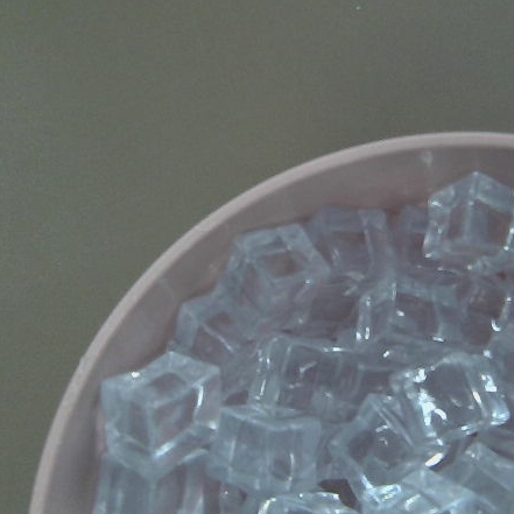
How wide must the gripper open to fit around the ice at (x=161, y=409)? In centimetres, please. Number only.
2.8
